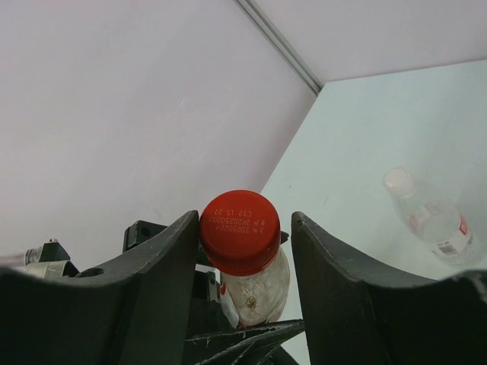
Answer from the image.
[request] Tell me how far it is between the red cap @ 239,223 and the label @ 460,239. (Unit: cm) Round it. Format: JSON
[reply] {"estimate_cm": 38}
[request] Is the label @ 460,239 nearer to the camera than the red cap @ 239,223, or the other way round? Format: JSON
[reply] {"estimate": "red cap"}
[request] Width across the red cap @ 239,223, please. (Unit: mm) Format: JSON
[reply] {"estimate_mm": 37}
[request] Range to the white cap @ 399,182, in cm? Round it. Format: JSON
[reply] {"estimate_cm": 33}
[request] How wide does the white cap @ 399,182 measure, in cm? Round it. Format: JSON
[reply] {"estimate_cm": 3}
